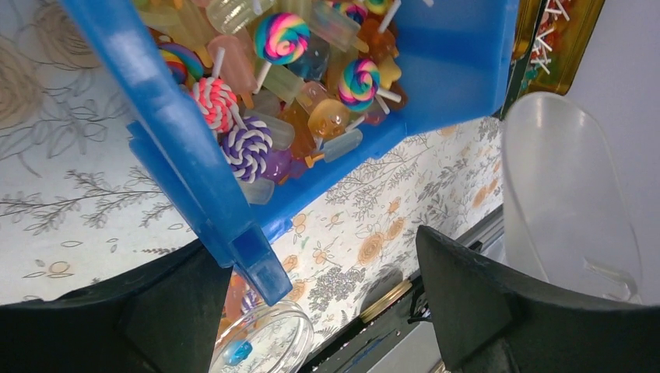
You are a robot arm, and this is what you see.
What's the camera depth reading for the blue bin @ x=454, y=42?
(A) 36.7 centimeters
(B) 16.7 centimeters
B
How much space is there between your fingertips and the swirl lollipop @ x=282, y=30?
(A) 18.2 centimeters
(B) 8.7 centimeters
B
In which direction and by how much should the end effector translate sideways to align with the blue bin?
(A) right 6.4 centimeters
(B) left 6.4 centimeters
A
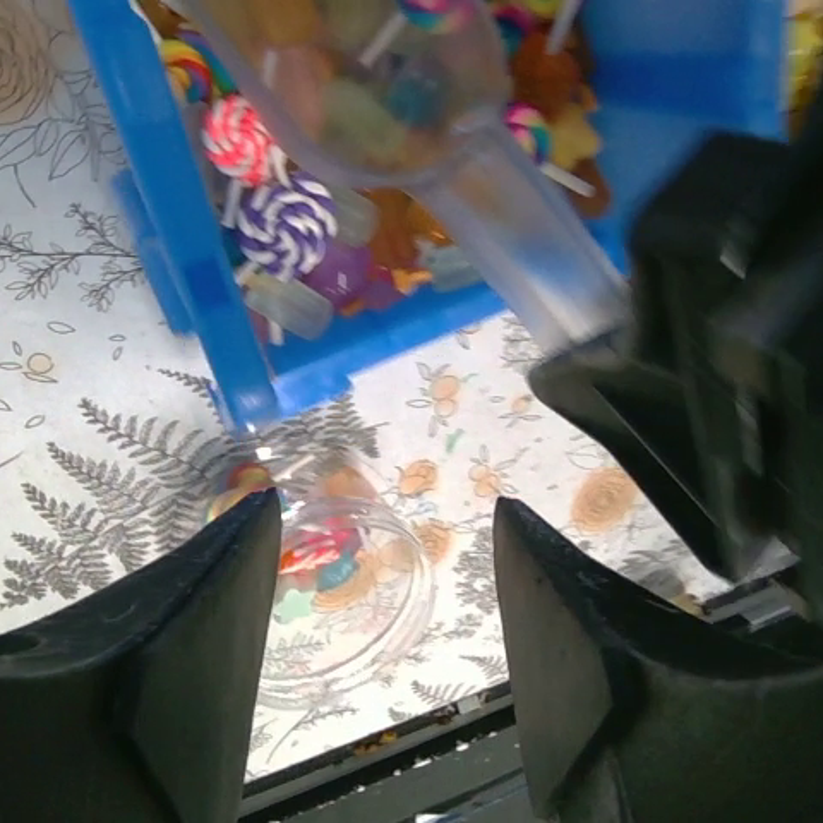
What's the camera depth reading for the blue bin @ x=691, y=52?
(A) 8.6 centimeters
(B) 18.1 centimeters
B
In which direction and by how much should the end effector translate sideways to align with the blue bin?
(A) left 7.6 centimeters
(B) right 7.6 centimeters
B
